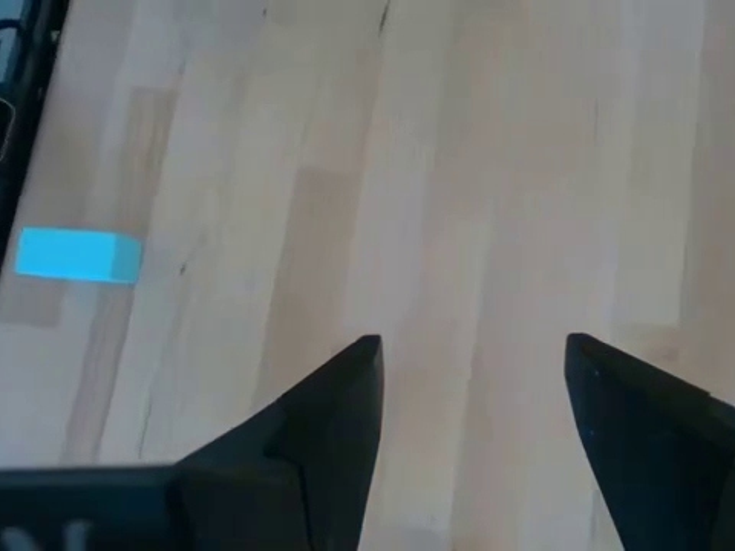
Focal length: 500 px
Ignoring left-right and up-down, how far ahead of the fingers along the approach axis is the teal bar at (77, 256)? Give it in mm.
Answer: 203 mm or so.
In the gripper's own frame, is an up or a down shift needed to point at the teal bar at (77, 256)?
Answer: Move down.
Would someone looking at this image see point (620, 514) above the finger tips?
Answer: No.
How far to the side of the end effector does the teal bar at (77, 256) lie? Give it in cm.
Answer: Around 23.6 cm left.
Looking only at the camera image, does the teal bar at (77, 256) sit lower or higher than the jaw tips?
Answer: The teal bar at (77, 256) is higher in the camera image.
